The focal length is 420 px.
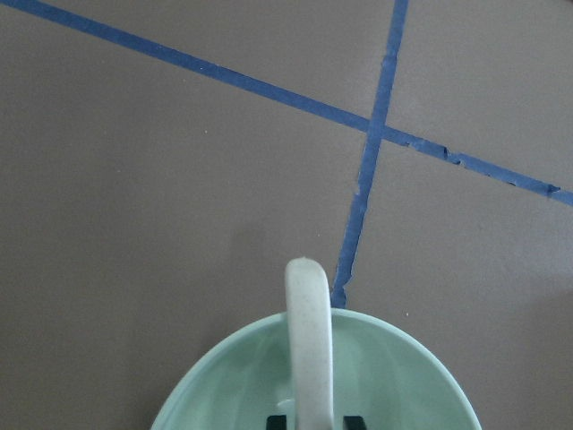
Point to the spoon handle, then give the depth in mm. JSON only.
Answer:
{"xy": [309, 339], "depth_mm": 156}

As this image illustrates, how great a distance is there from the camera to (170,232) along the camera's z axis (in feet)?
0.733

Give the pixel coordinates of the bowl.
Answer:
(403, 375)

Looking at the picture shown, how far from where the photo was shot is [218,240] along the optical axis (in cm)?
22.7

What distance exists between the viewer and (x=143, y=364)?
20.4cm

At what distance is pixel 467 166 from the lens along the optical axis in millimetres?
272

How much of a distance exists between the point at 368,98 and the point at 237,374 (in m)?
0.185

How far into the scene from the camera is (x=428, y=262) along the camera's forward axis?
0.248 m

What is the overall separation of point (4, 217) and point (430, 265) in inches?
9.15

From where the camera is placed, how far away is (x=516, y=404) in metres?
0.235

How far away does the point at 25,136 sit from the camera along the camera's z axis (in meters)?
0.222

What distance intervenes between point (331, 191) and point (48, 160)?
156mm

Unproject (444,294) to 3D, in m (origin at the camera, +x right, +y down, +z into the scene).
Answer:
(0.093, 0.045, 0.245)

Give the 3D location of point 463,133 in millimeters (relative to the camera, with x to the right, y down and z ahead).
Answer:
(118, -56, 279)

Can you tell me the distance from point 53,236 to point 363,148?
181mm

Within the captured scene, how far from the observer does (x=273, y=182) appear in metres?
0.243

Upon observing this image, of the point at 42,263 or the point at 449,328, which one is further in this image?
the point at 449,328

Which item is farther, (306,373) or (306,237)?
(306,237)
